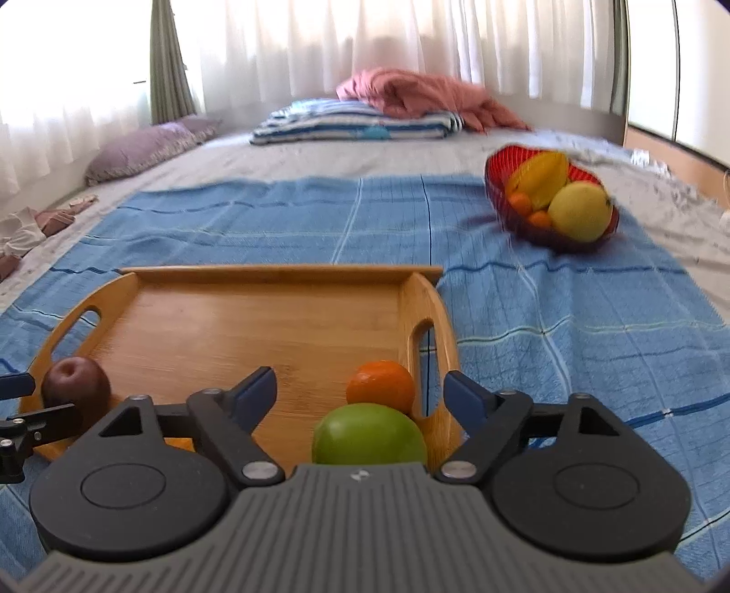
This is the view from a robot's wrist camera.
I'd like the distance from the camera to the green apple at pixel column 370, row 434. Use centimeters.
The green apple at pixel column 370, row 434 sits about 13.9 centimeters away.

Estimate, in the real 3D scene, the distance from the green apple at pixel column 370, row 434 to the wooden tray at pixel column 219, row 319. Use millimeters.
I'd say 209 millimeters.

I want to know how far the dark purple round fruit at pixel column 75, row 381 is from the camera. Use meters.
Roughly 0.175 meters from the viewpoint.

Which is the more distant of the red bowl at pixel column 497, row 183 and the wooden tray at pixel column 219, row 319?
My answer is the red bowl.

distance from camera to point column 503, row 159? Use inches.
Maybe 18.3 inches.

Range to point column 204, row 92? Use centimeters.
Maybe 143.0 centimeters.

